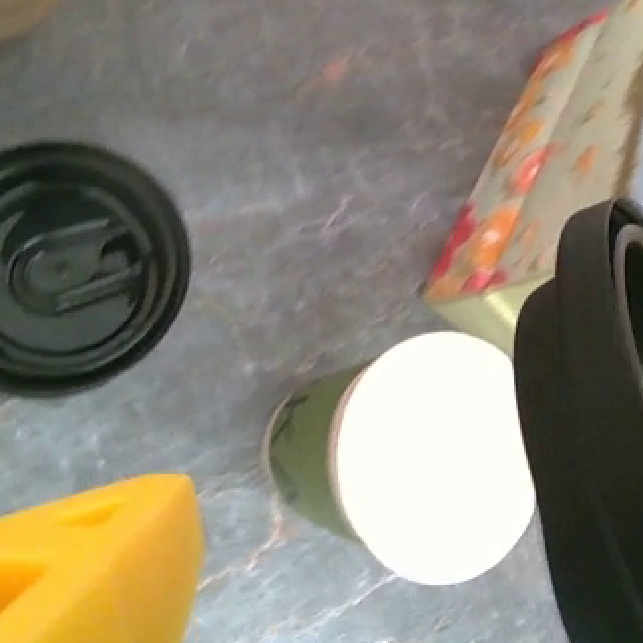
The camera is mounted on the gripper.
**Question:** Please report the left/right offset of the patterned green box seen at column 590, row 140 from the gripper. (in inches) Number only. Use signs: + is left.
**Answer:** -2.6

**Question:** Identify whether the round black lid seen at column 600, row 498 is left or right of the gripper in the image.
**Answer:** right

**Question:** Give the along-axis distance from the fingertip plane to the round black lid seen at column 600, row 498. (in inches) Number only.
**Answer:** 0.6

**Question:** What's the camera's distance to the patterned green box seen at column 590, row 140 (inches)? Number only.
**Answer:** 14.7

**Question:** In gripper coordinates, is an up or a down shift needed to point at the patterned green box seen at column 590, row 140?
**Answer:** down

